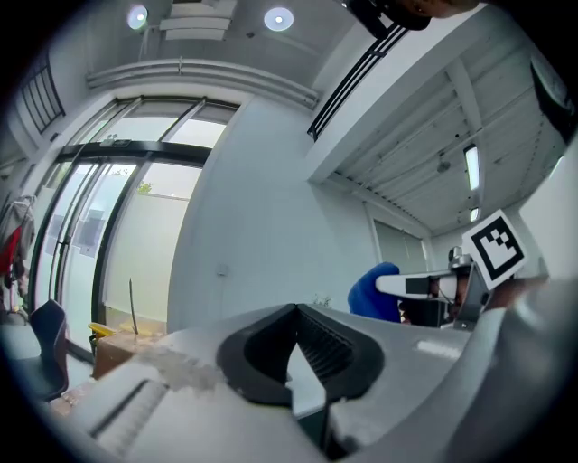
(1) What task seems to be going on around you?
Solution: Someone wearing a blue glove seems to be handling a device with a marker on it, but the exact task isn't clear.
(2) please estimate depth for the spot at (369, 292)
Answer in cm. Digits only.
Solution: 19.5
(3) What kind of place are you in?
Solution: I'm indoors, in a high-ceilinged room with white walls and tall, dark-framed glass doors.
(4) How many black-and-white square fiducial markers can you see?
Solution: There is one black-and-white square marker in view.
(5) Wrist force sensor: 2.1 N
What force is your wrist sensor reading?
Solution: 2.1 N
